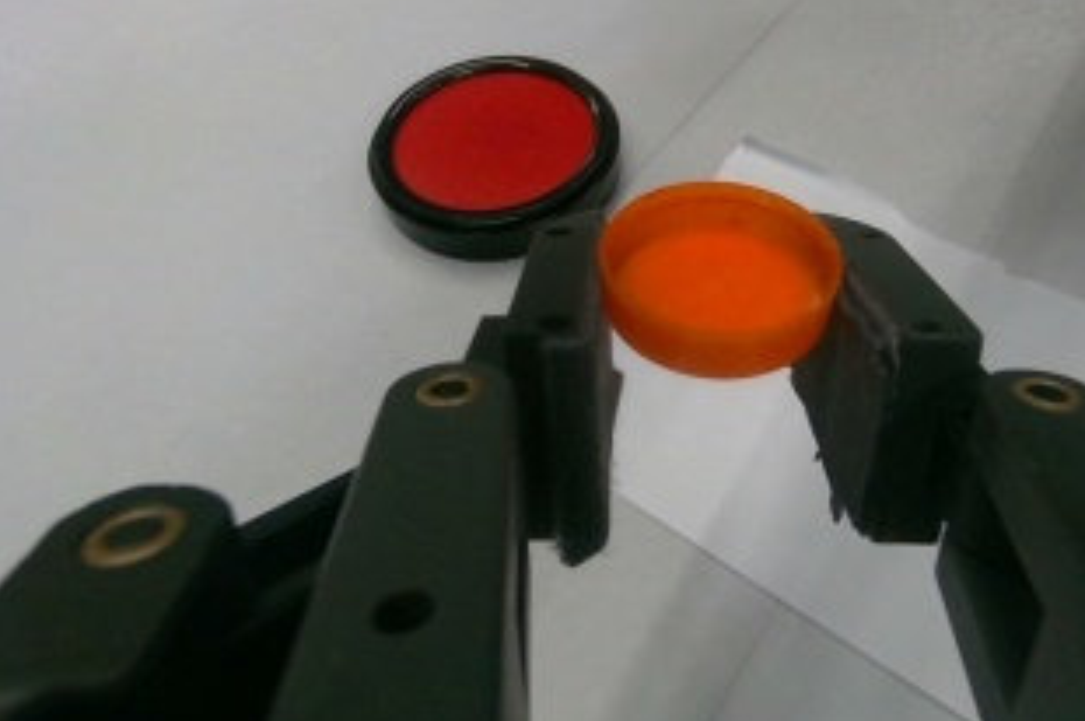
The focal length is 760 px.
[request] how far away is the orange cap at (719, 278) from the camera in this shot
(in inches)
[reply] 3.1 inches
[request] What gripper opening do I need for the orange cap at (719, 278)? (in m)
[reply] 0.024 metres
